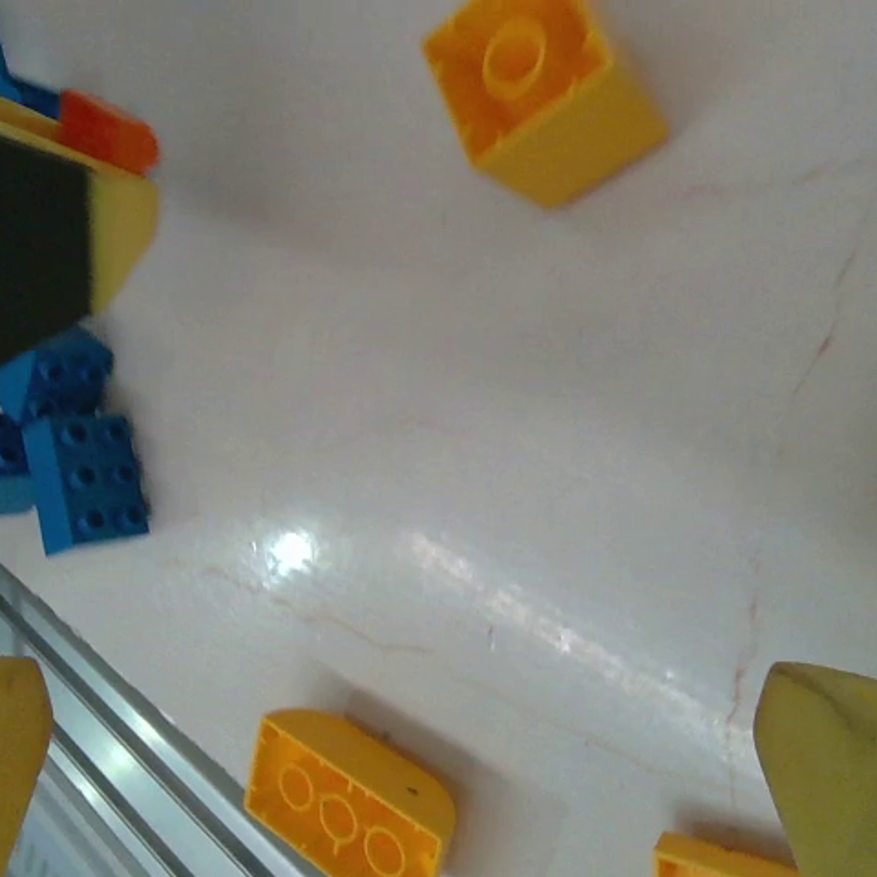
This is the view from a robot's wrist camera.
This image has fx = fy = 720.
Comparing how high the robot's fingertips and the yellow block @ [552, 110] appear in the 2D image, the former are lower.
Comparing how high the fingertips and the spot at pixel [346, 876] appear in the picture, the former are higher.
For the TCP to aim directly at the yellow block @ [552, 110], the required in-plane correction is 27 mm right and 67 mm up.
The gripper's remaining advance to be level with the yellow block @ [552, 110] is 75 mm.
